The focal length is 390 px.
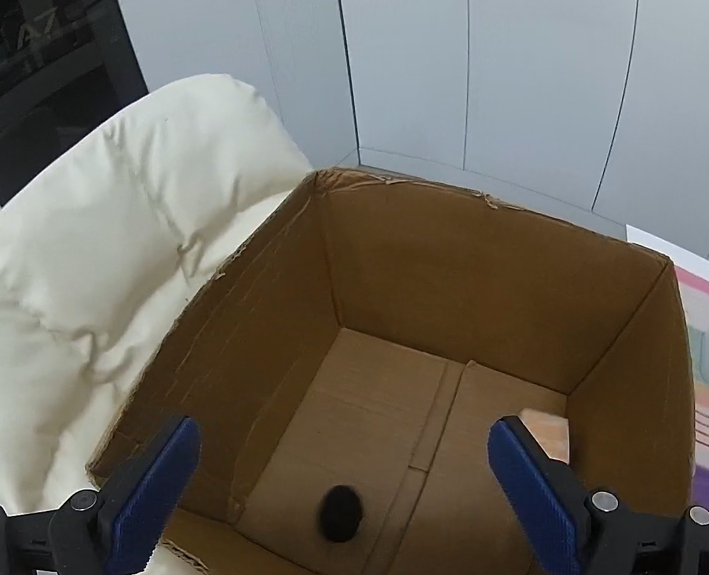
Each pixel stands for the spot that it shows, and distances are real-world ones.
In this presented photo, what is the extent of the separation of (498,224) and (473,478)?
0.236 meters

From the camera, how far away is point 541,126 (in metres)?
1.006

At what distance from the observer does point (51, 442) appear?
0.223m

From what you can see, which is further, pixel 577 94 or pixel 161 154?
pixel 577 94

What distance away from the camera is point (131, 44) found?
0.568m

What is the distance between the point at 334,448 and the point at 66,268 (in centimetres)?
30.6

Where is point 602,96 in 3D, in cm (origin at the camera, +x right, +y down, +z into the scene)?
(69.1, -54.5, 82.3)

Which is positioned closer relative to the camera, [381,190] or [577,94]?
[381,190]

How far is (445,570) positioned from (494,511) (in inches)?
2.86

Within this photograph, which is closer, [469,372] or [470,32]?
[469,372]

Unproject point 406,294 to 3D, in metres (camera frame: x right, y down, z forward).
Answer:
(0.050, 0.006, 0.369)

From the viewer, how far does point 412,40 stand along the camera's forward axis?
102.2 centimetres

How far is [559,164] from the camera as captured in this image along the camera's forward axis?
3.471ft

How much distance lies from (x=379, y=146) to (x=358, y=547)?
134.6 cm

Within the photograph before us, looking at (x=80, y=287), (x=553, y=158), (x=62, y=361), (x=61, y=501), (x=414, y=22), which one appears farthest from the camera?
(x=553, y=158)

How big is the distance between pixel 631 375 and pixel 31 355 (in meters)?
0.476

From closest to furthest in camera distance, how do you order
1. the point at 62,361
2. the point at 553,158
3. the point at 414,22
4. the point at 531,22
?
the point at 62,361
the point at 531,22
the point at 414,22
the point at 553,158

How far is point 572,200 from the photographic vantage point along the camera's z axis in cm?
111.2

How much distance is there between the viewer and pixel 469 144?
1.194 metres

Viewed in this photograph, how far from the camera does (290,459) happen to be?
14.11 inches

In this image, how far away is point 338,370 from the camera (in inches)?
16.65

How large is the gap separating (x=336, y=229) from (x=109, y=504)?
0.299 meters

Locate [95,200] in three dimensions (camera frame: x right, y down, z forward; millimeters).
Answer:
(-233, -84, 289)
